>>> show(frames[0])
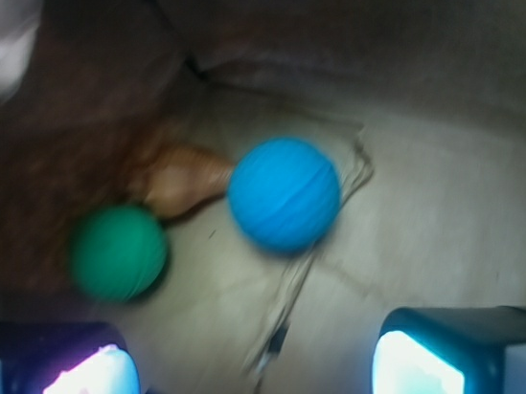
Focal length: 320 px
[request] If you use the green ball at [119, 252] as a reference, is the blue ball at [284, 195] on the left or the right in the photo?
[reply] right
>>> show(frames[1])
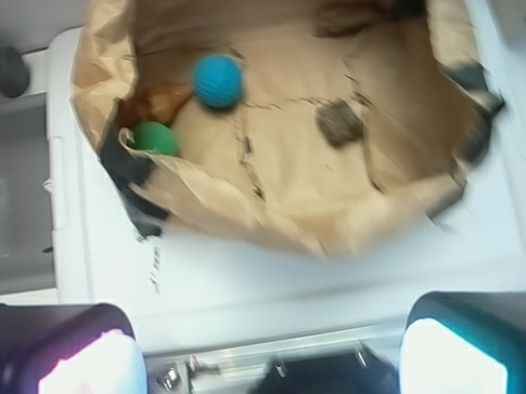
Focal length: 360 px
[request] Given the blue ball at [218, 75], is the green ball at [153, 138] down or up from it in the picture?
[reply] down
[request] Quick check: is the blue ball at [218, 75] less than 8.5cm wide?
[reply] yes
